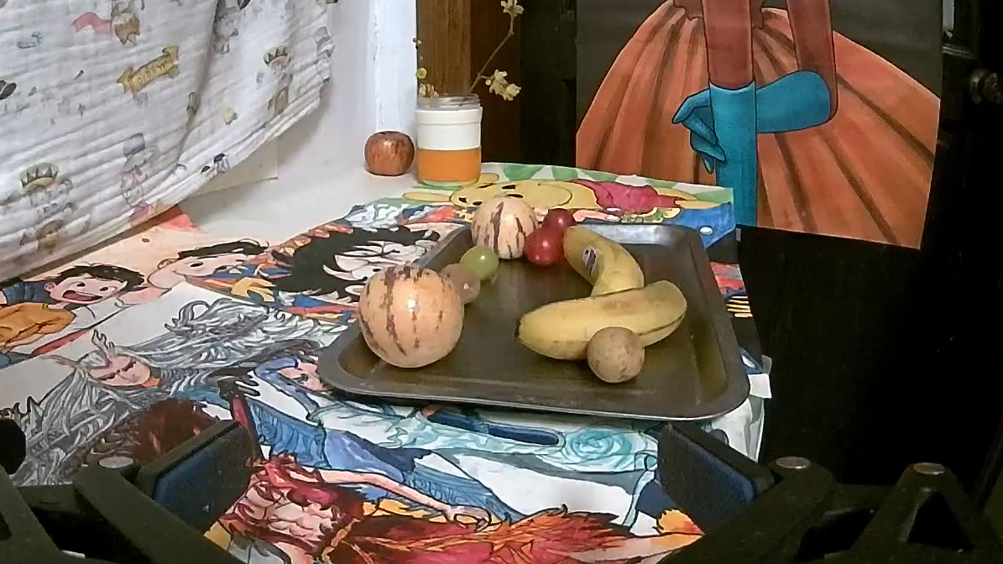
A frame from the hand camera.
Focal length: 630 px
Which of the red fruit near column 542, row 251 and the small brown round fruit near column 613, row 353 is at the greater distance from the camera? The red fruit is the farther one.
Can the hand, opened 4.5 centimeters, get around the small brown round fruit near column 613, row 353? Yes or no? yes
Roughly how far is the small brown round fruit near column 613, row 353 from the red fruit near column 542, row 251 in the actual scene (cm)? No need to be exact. Approximately 18 centimeters.
